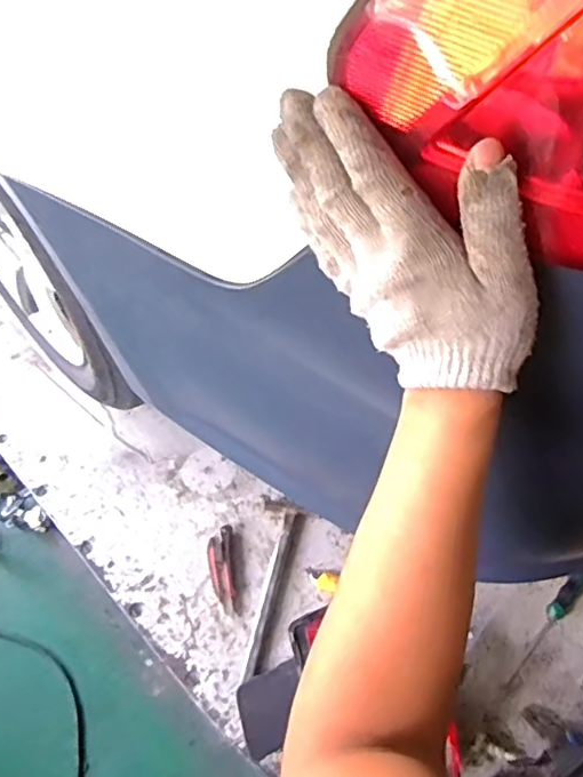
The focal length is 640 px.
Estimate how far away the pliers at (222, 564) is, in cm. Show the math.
Opposite edges: (226, 524), (228, 614)
True size across the view ≈ 15.2 cm
Apparent size = √((228 − 226)² + (614 − 524)²) = 90 px
Depth = focal length × true size / apparent size = 640 × 15.2 / 90 = 108.1 cm
